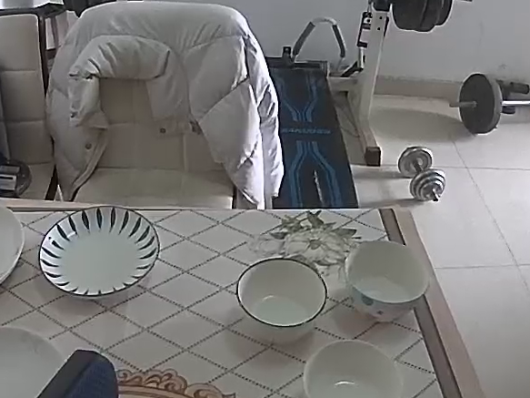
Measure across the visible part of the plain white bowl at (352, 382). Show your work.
Actual size: about 11.9 cm
Edge pixels: (304, 385), (403, 385)
Apparent size = 403 - 304 = 99 px
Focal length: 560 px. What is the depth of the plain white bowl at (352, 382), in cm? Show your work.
Depth = focal length * actual size / apparent size = 560 * 11.9 / 99 = 67.3 cm
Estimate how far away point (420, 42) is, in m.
2.598
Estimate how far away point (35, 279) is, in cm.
68.9
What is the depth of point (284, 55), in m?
2.418
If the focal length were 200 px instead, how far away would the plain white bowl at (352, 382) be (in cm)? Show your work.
Depth = focal length * actual size / apparent size = 200 * 11.9 / 99 = 24.0 cm
